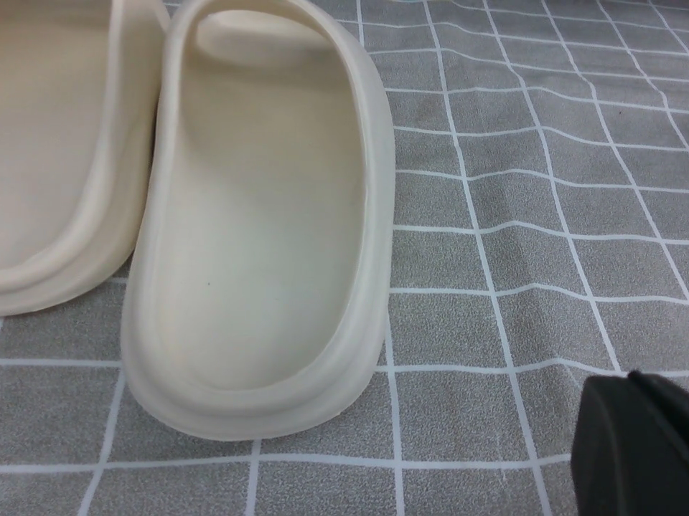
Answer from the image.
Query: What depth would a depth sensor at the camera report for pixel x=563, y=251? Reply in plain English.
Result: I'd say 295 millimeters.
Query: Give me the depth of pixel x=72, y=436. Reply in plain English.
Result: Its depth is about 215 millimeters.
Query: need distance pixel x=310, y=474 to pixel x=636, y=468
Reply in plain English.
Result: Best guess: 142 millimeters.
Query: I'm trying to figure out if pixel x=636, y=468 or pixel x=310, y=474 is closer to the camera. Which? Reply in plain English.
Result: Pixel x=636, y=468 is closer to the camera.
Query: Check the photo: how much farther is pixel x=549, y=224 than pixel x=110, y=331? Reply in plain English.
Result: I'd say 62 millimeters.
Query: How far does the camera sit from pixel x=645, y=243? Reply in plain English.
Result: Estimated at 304 millimeters.
